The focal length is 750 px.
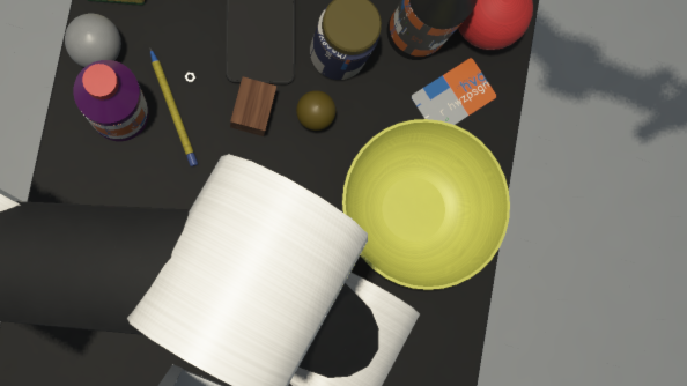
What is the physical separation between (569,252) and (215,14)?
4.198 ft

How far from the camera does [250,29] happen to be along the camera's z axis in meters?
0.828

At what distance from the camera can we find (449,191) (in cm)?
84.3

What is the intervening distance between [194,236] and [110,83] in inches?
12.62

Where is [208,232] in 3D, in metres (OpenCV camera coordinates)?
(-0.073, 0.022, 0.404)

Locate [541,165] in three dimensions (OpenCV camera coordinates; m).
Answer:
(0.486, -0.066, 1.869)

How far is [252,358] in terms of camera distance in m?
0.393

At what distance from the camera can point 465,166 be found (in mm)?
831

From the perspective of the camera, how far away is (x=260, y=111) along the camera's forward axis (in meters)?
0.796

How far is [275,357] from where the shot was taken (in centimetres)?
40.0

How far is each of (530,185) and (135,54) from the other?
49.39 inches

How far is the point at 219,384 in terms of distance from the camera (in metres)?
0.777

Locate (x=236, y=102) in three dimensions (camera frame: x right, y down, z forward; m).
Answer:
(-0.113, -0.096, 0.793)

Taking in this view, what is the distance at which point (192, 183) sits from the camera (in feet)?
2.640

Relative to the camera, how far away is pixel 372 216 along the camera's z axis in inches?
32.48
